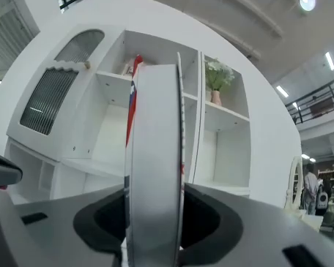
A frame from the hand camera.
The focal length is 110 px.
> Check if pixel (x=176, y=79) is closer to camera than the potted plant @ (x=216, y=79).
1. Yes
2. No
1.
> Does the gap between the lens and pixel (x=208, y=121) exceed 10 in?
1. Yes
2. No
1.
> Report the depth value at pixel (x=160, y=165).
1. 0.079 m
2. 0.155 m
1.
